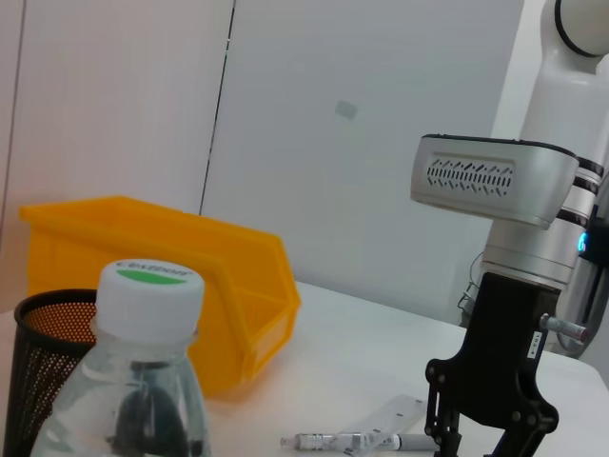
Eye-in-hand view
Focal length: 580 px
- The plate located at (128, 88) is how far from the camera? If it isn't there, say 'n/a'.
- n/a
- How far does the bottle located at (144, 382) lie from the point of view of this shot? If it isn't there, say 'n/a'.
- about 18.0 cm
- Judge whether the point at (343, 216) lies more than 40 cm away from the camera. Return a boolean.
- true
